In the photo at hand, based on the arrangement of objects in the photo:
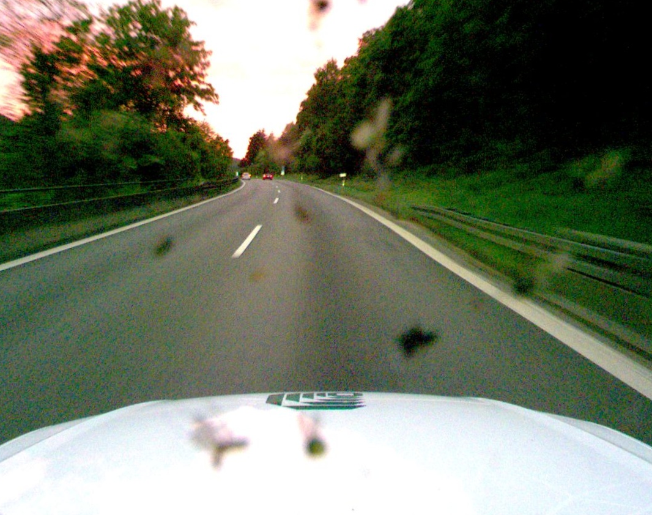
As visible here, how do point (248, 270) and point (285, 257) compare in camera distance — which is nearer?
point (248, 270)

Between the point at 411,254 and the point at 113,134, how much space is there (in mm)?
28466

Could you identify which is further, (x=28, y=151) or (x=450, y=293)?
(x=28, y=151)

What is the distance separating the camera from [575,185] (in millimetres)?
17159

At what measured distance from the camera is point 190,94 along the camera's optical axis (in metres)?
44.1

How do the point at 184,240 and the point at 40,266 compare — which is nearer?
the point at 40,266

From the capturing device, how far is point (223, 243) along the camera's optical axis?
13.1 metres

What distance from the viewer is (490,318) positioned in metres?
6.43

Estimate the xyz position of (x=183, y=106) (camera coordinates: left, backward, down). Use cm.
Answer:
(1022, -4105, -1070)

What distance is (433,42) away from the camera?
28.0 metres

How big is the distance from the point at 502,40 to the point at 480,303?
2055 centimetres

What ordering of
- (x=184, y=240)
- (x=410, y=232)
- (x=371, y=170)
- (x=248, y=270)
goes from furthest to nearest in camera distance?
(x=371, y=170) → (x=410, y=232) → (x=184, y=240) → (x=248, y=270)

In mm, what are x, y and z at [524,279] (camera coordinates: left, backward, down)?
(-2587, -7965, 253)

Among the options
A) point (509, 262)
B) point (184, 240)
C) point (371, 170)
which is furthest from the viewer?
point (371, 170)

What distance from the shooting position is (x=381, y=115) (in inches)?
2028

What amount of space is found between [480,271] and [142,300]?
17.1 feet

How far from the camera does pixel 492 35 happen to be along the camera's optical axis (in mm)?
26929

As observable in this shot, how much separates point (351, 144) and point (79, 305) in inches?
2457

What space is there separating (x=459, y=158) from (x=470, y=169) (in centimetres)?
322

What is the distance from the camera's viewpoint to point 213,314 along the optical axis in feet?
21.9

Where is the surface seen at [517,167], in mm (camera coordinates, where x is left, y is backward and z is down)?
(-6959, -21572, -3257)

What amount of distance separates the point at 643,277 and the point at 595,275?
79cm

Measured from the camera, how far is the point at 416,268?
9.85 meters
